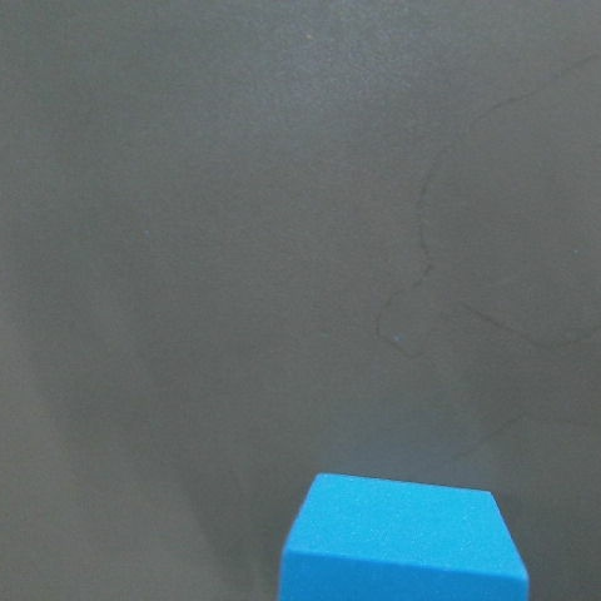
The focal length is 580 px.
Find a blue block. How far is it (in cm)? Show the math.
Location: (368, 539)
Edges: (288, 537), (510, 537)
Size in pixels = 510 - 288 = 222 px
True size: about 5.2 cm
Distance = focal length * true size / size in pixels = 580 * 5.2 / 222 = 13.6 cm
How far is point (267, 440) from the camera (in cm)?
17.0
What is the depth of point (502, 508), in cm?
16.8
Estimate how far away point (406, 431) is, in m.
0.17
